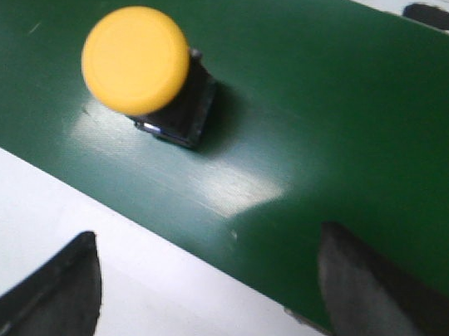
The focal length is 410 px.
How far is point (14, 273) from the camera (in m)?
0.286
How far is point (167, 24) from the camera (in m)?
0.127
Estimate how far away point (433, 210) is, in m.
0.185
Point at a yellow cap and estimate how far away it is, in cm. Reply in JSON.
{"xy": [135, 59], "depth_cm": 12.6}
